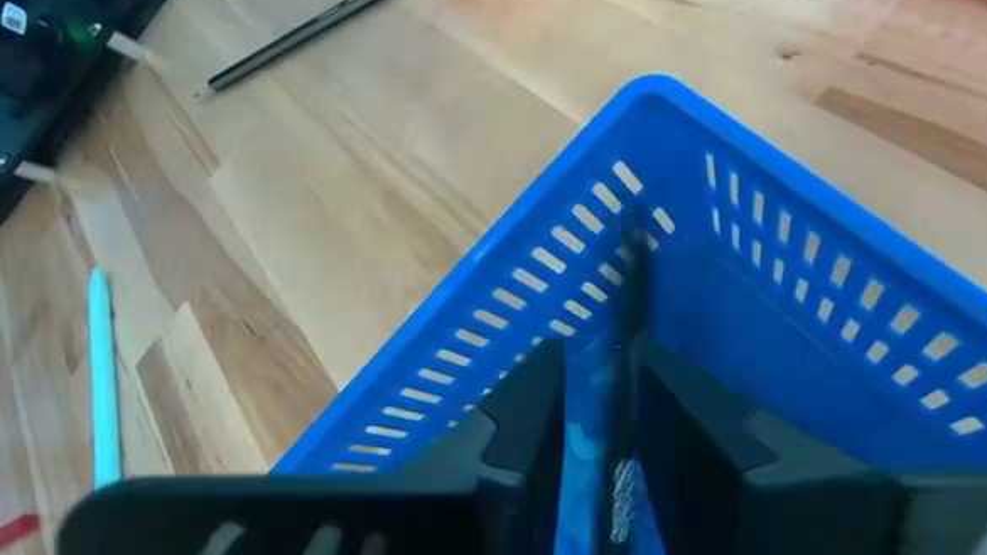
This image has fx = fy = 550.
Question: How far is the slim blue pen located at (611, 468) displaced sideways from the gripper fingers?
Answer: 0.6cm right

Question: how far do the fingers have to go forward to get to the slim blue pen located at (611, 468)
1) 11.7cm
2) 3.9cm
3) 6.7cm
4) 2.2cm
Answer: 4

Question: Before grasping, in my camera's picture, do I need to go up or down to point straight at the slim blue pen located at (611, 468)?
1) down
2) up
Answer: 1

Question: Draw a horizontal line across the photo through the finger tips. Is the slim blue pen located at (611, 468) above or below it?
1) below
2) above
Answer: 1

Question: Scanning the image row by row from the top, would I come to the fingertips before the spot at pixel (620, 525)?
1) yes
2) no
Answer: 1

